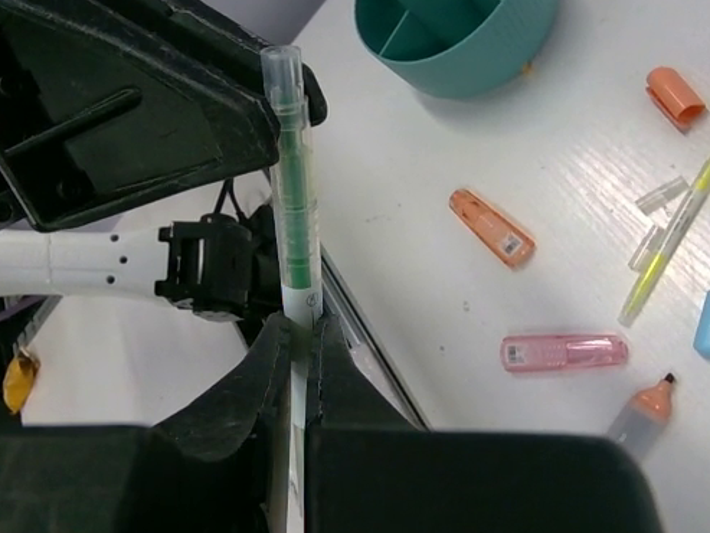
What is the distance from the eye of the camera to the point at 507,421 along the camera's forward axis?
0.433 metres

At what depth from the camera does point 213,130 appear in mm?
119

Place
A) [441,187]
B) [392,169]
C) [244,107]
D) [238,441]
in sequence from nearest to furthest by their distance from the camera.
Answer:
[238,441], [244,107], [441,187], [392,169]

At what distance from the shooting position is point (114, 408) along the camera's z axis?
73.5 cm

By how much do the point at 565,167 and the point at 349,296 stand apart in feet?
0.731

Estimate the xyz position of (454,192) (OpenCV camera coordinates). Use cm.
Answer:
(8.5, -6.4, 48.8)

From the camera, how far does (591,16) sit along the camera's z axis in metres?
0.451

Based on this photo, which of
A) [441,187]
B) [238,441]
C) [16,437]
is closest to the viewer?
[16,437]

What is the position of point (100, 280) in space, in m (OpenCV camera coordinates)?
(-0.207, 0.011, 0.448)

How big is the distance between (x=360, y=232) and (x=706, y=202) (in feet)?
0.925

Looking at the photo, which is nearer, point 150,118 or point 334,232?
point 150,118

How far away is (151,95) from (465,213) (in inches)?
14.85

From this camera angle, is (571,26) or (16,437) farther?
(571,26)

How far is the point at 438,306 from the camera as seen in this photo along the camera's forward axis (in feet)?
1.592

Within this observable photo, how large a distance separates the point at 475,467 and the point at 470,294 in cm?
44.6

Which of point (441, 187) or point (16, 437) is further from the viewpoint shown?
point (441, 187)

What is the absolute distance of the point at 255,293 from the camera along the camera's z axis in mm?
505

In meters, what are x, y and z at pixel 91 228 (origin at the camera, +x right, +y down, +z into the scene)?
(-0.371, -0.054, 0.775)

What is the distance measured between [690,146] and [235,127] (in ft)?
1.247

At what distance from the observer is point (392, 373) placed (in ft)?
1.646

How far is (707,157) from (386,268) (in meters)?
0.260

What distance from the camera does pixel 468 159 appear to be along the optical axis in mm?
493

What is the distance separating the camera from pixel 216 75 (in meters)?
0.116
